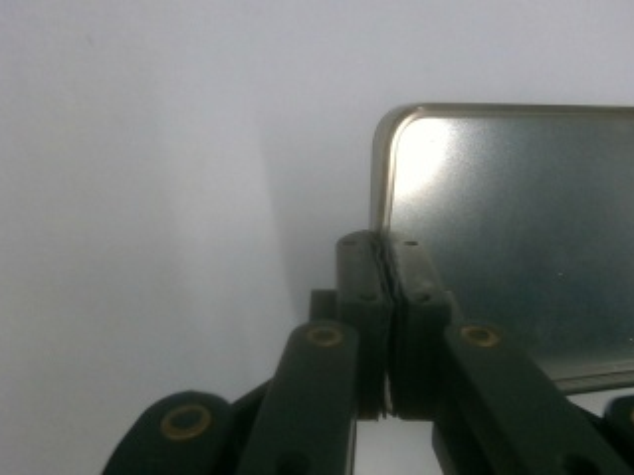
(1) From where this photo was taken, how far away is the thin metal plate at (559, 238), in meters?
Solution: Approx. 0.146 meters.
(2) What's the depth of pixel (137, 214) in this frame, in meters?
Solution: Approx. 0.145 meters.
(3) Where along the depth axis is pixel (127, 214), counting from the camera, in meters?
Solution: Approx. 0.144 meters.
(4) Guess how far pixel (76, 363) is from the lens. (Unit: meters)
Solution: Approx. 0.135 meters.
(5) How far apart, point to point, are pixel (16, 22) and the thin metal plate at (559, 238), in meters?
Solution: Approx. 0.199 meters.
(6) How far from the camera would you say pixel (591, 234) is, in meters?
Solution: Approx. 0.151 meters.
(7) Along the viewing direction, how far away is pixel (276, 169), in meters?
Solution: Approx. 0.155 meters.
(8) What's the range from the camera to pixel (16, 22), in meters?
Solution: Approx. 0.148 meters.
